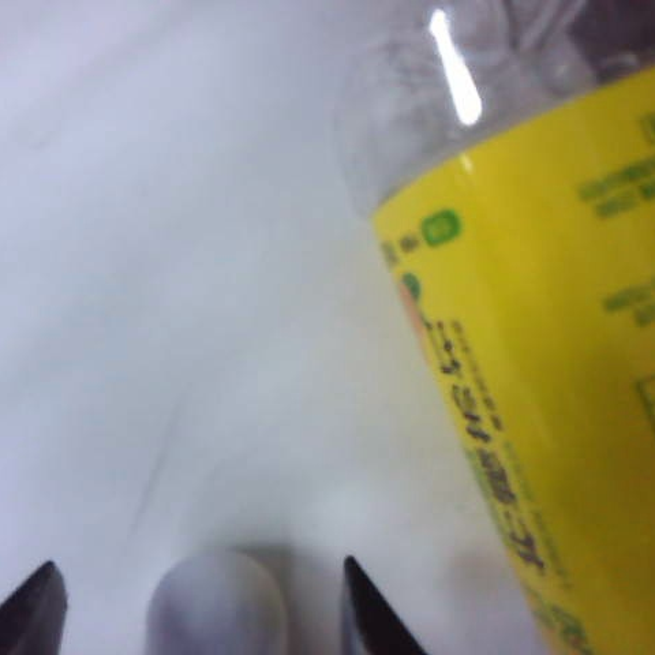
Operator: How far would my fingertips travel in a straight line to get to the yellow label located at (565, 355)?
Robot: about 6.0 centimetres
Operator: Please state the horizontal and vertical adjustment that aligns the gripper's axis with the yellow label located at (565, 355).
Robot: right: 4.7 centimetres and up: 3.6 centimetres
